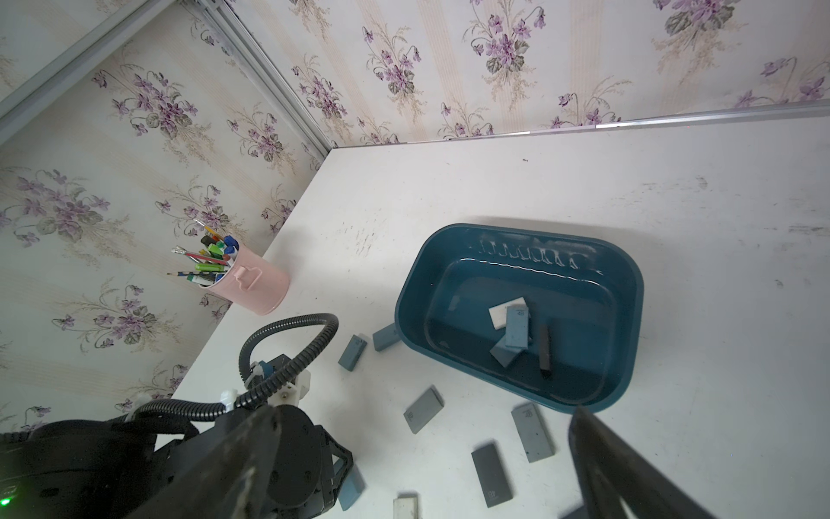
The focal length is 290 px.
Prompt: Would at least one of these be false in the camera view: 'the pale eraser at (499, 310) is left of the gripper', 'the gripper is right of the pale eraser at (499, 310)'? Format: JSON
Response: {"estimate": "yes"}

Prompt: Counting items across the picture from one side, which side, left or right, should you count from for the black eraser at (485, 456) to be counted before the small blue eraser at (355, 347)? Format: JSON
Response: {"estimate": "right"}

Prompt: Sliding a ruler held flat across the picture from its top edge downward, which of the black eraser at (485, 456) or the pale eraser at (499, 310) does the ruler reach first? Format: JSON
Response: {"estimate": "the pale eraser"}

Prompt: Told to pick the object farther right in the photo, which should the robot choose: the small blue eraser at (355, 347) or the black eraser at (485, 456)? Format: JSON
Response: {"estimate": "the black eraser"}

